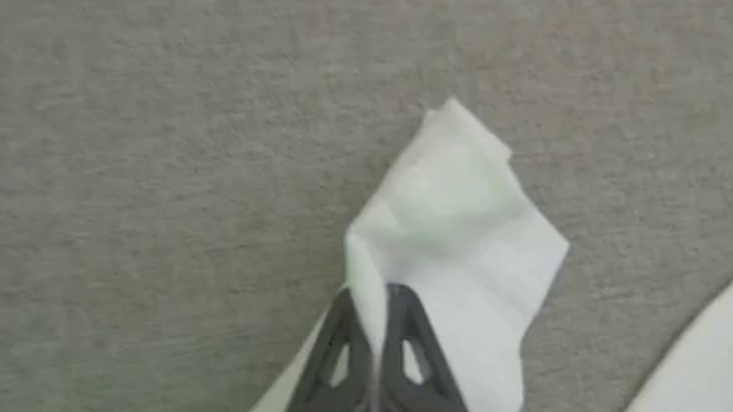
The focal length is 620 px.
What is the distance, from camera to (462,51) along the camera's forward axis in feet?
0.45

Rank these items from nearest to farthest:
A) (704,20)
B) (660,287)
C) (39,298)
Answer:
(39,298), (660,287), (704,20)

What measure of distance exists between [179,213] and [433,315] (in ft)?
0.17

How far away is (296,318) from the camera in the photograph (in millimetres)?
113

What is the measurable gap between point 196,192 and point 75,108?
27 millimetres

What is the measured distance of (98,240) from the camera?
110mm

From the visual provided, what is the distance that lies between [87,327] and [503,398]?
3.07 inches

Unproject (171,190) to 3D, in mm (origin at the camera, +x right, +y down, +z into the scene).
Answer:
(-36, -3, 115)

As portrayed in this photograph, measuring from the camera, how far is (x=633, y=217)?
0.438ft

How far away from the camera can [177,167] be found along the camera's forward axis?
0.12 metres

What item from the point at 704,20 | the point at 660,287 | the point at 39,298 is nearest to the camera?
the point at 39,298

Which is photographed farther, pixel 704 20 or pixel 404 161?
pixel 704 20

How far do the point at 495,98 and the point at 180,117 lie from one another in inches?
2.56

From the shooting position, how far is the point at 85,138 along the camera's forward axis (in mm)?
114

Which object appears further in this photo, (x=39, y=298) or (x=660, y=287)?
(x=660, y=287)

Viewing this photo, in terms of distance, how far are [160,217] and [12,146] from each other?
0.03 metres

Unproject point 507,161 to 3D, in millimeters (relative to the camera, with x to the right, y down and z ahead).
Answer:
(29, -9, 130)

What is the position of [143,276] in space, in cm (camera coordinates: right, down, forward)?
(-4.0, 1.3, 11.0)

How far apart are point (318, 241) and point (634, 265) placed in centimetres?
6.8

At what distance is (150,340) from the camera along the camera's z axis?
0.11 m

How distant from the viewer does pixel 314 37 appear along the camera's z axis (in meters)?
0.13

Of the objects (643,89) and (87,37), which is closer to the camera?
(87,37)

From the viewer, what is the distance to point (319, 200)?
12.0 cm
